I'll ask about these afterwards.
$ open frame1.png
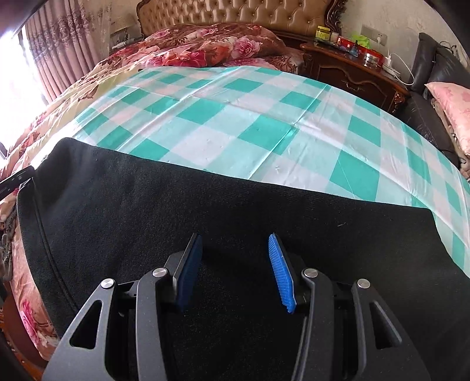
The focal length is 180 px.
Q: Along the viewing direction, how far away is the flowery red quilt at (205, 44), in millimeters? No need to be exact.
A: 593
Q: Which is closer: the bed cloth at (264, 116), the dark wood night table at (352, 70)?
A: bed cloth
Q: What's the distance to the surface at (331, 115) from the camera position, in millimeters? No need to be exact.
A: 235
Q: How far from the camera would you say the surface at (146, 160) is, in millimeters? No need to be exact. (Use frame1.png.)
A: 168
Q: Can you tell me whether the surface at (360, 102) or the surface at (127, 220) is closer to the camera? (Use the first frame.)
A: surface at (127, 220)
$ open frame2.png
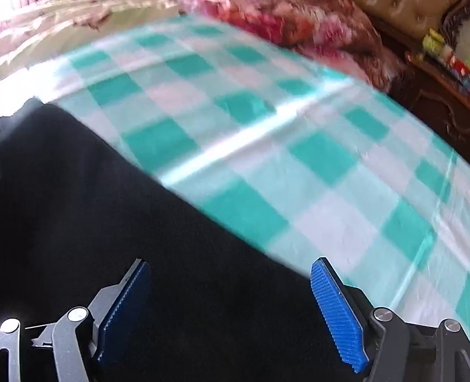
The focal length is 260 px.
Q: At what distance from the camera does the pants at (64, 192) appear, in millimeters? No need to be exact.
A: 163
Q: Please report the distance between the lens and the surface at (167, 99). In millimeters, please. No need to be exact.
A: 281
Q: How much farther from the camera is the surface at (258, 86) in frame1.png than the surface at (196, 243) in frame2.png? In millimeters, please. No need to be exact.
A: 138
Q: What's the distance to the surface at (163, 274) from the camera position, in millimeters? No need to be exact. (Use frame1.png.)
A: 73
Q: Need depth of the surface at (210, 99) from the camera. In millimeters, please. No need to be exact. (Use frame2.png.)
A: 293
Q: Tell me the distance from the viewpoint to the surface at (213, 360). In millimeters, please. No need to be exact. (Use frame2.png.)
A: 118
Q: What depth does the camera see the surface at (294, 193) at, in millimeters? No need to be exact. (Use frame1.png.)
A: 136
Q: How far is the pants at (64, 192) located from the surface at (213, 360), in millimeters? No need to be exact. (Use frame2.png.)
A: 154
